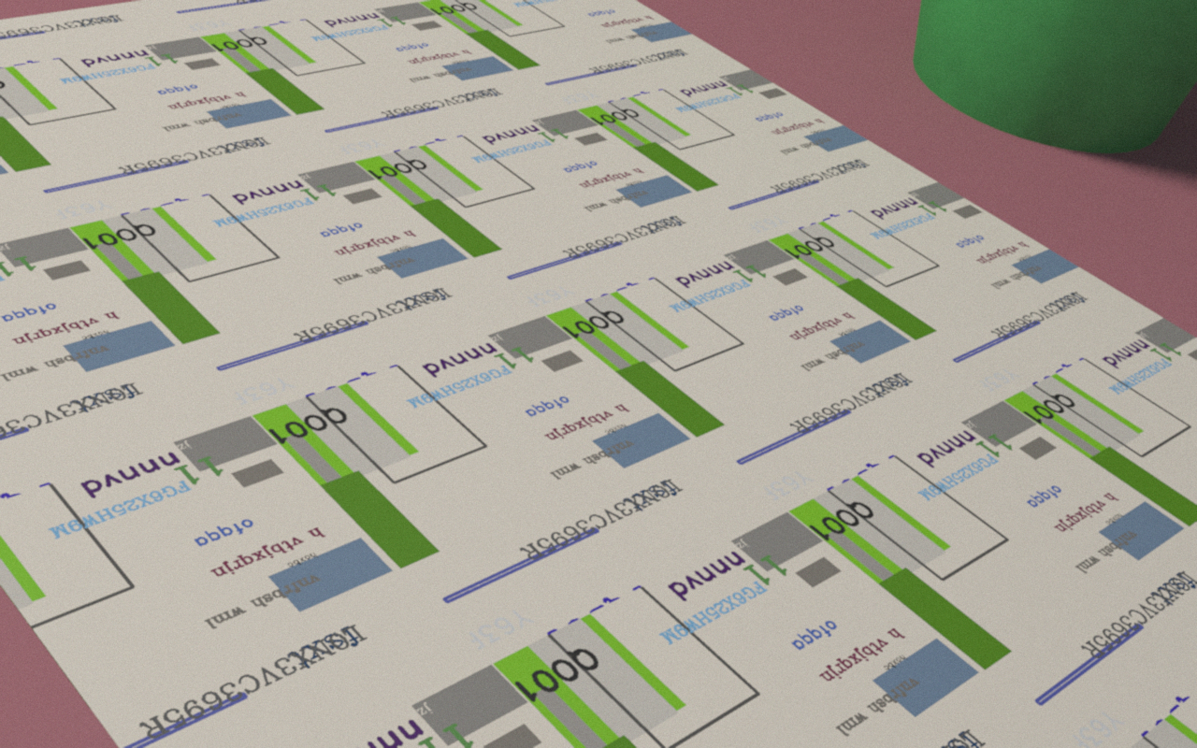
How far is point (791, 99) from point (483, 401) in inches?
5.64

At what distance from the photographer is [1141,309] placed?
29.1cm

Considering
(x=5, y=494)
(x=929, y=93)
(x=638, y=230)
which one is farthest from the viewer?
(x=929, y=93)

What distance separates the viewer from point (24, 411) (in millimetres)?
209

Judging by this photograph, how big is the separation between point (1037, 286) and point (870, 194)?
40mm

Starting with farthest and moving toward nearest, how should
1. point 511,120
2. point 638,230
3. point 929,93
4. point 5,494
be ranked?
point 929,93 → point 511,120 → point 638,230 → point 5,494

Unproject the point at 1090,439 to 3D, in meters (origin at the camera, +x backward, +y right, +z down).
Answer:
(-0.252, 0.082, 0.011)

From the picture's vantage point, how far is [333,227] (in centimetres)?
26.2

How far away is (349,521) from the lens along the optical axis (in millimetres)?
203

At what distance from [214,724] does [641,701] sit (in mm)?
51

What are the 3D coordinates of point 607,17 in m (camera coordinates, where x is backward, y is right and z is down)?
(-0.360, 0.002, -0.085)

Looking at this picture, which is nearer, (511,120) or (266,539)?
(266,539)

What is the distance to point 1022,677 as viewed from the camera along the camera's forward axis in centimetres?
20.3

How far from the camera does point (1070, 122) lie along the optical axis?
1.122 feet

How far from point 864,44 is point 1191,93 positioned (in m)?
0.09

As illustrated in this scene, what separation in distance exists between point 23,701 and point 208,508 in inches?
1.50

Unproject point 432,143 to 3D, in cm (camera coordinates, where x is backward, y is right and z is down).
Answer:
(-29.3, -3.2, -4.5)

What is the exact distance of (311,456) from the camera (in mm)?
212

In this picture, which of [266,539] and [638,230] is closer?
[266,539]

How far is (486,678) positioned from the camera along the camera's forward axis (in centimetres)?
18.5

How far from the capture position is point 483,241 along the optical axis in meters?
0.27

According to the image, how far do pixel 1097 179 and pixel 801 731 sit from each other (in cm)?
19.4

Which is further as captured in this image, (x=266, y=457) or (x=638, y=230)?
(x=638, y=230)
